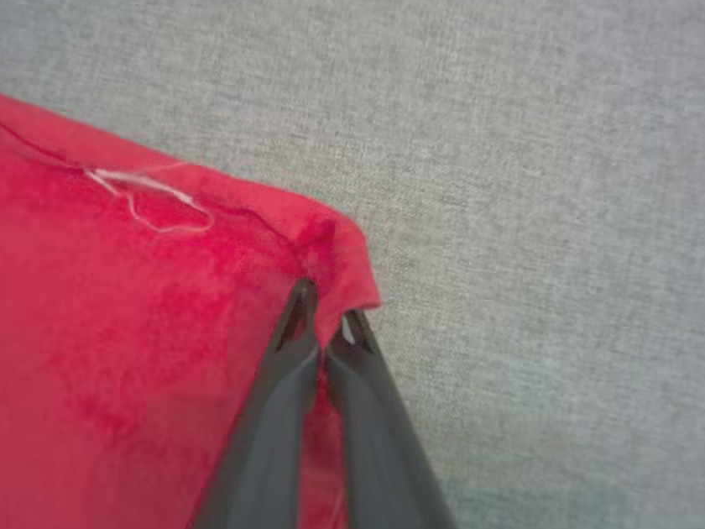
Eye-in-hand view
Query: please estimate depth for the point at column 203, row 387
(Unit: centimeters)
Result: 10.7 cm
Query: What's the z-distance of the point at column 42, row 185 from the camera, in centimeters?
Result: 10.5 cm
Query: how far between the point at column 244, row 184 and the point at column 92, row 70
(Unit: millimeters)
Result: 62 mm
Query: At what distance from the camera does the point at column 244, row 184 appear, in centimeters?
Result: 10.7 cm
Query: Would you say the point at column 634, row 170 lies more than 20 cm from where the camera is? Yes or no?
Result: no
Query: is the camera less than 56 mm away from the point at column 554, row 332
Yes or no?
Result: no
